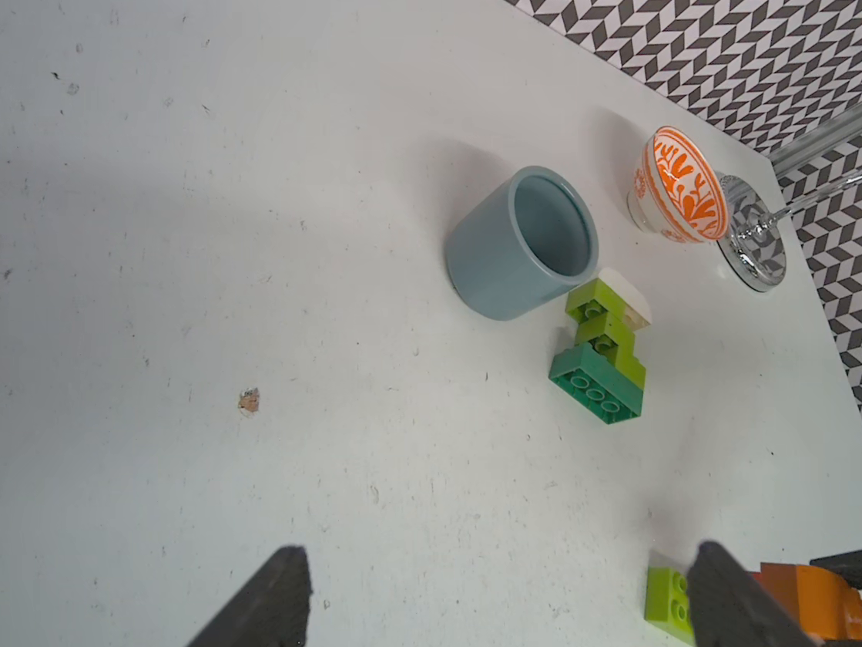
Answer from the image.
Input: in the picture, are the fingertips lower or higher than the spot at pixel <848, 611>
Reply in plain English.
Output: The fingertips are higher in the picture.
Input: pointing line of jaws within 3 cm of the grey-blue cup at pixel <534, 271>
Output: No
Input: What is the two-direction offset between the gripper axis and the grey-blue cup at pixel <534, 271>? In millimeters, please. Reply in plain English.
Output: The in-plane displacement from the gripper axis to the grey-blue cup at pixel <534, 271> amounts to 36 mm to the right and 53 mm down.
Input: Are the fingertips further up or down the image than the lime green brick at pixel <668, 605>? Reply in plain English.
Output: The fingertips are further up in the image.
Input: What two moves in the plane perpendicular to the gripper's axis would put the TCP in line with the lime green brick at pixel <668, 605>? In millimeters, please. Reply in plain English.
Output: In the gripper frame, pointing the fingers straight at the lime green brick at pixel <668, 605> calls for a shift of 127 mm to the right and 255 mm down.
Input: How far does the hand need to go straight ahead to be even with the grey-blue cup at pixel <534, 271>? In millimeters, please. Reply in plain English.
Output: For the fingertips to be even with the grey-blue cup at pixel <534, 271>, the arm must advance 206 mm.
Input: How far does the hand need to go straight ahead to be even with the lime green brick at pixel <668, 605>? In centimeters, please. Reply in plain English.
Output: For the fingertips to be even with the lime green brick at pixel <668, 605>, the arm must advance 15 cm.
